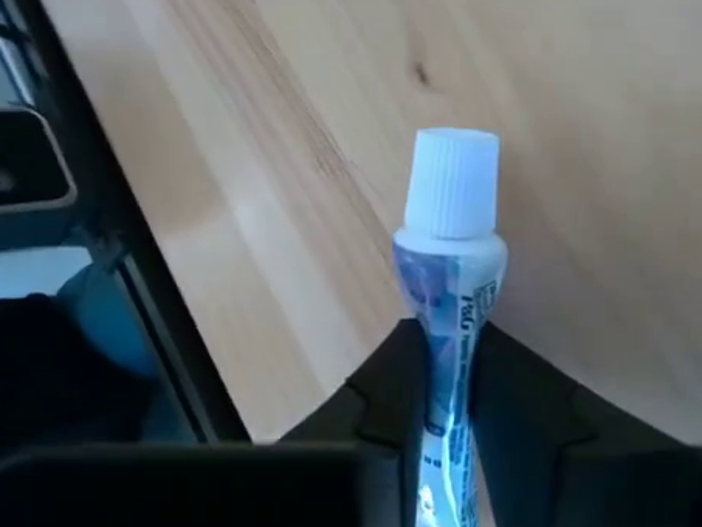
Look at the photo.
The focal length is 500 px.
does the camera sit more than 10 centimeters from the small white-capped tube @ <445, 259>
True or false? False.
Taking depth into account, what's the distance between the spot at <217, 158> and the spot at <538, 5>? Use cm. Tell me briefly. Just about 10.3 centimeters.
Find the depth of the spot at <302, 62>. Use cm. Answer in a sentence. It's 13.0 centimeters away.
